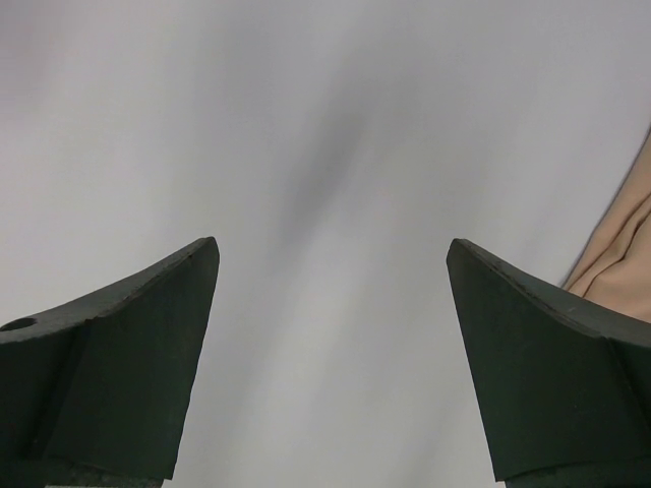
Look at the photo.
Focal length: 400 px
> Point to the tan shirt, then give the depth in centimeters.
(615,259), 31 cm
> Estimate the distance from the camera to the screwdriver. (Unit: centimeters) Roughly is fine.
not in the image
